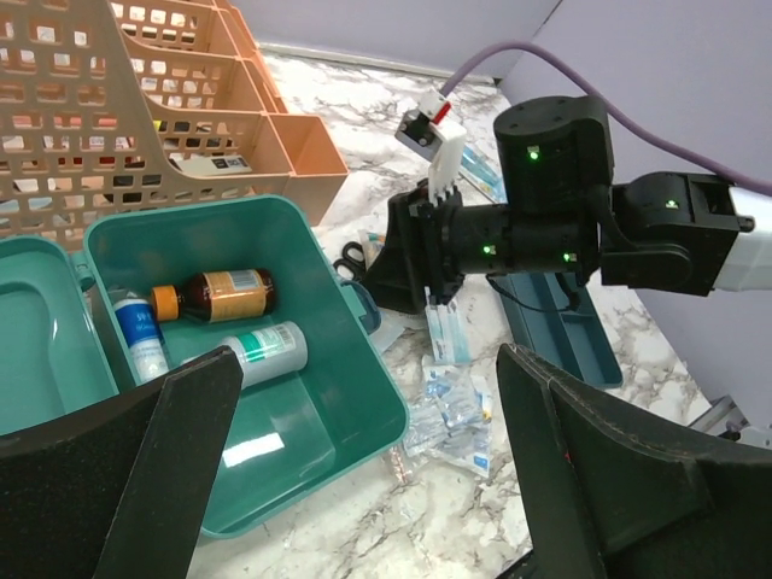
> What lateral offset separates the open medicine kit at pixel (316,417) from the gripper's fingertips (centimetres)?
left: 5.9
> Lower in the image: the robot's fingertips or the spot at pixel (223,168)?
the robot's fingertips
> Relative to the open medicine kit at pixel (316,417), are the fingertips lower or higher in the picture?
higher
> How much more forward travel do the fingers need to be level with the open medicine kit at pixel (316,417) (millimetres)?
110
